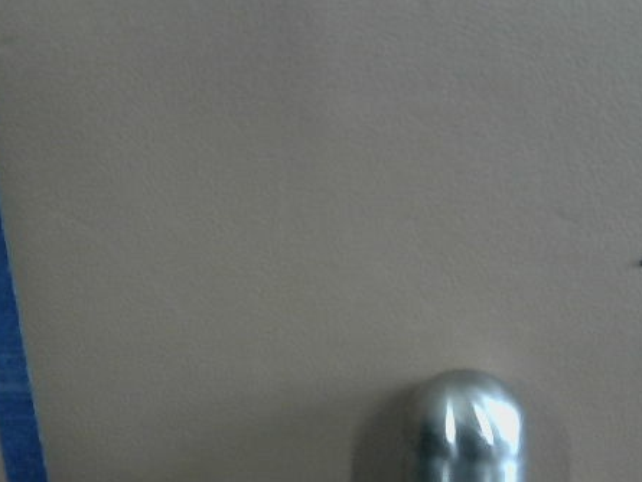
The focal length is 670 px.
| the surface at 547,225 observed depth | 131 millimetres |
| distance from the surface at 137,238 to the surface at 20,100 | 35 millimetres |
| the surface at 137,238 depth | 141 millimetres |
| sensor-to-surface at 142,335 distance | 146 millimetres |
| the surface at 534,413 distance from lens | 139 millimetres |
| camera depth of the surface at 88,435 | 152 millimetres |
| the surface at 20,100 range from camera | 138 millimetres |
